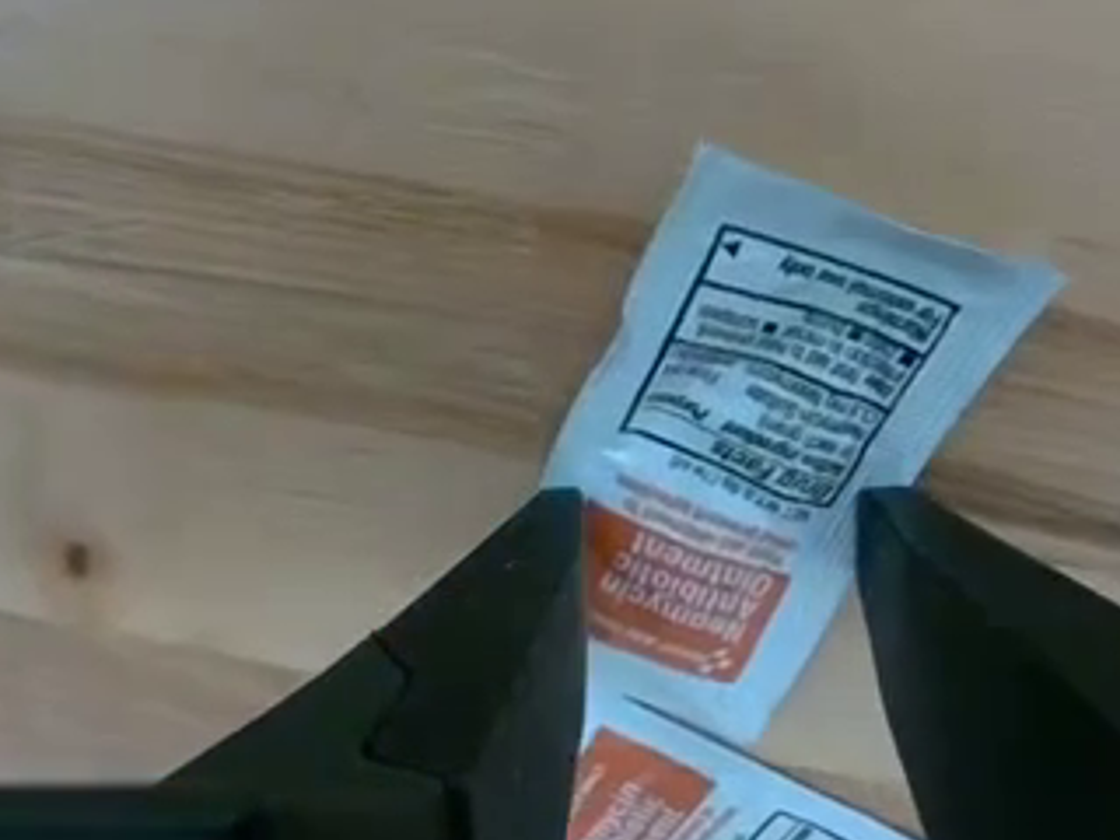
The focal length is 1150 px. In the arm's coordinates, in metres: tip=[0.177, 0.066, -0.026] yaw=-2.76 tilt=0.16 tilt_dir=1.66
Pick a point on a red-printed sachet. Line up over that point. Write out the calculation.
Red-printed sachet: pixel (764, 432)
Spot straight below the gripper: (756, 548)
Offset right in the picture ≈ 0.000 m
Offset up in the picture ≈ 0.014 m
Picture right, in the arm's axes = (cos(yaw), sin(yaw)) = (cos(-2.76), sin(-2.76)) = (-0.928, -0.372)
Picture up, in the arm's axes = (-sin(yaw), cos(yaw)) = (0.372, -0.928)
Move = offset right × picture right + offset up × picture up = 0.000 × (-0.928, -0.372) + 0.014 × (0.372, -0.928) = (0.005, -0.013) m
Target = tip + move = (0.177, 0.066) + (0.005, -0.013) = (0.182, 0.053) m
Length of the move = √(0.005² + (-0.013)²) = 0.014 m
Lined up already (within 0.02 m)? 0.014 < 0.02, so yes
